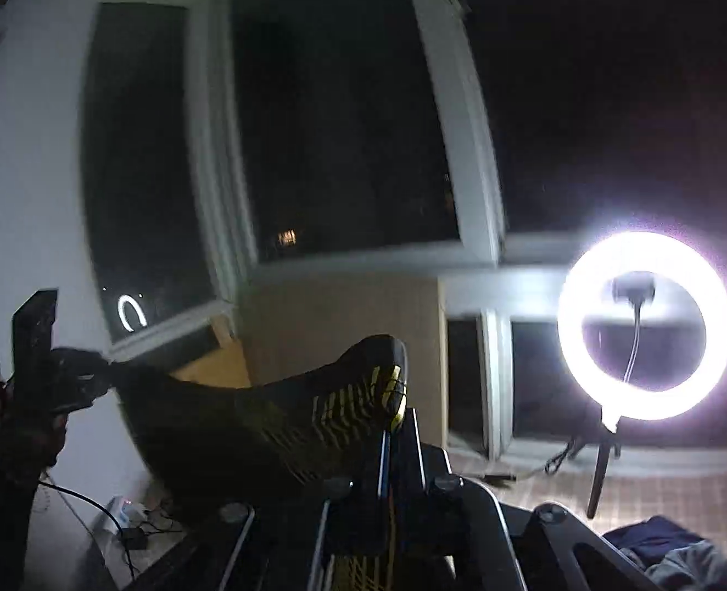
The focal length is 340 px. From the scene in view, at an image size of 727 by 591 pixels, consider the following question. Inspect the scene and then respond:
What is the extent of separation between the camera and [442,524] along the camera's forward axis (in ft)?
0.216

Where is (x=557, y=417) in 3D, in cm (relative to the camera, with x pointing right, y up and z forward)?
(37.5, -23.1, 54.9)

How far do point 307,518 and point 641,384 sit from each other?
0.503 m

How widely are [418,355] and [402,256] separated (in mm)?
181

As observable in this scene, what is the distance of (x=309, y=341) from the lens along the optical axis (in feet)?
2.465

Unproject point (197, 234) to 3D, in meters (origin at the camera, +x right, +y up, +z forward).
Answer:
(-0.508, 0.193, 0.939)

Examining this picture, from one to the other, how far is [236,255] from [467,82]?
762 mm

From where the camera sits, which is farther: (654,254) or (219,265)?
(219,265)

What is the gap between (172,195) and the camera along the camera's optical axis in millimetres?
874

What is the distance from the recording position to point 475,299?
1.731 ft

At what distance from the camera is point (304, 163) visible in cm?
74.4

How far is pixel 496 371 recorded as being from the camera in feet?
1.916

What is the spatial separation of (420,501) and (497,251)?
19.84 inches

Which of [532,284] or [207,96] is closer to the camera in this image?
[532,284]

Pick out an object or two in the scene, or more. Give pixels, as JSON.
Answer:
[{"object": "bright ring light", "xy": [645, 325]}]

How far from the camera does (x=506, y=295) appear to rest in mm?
495

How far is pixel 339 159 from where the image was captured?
0.679 metres

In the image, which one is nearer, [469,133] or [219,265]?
[469,133]
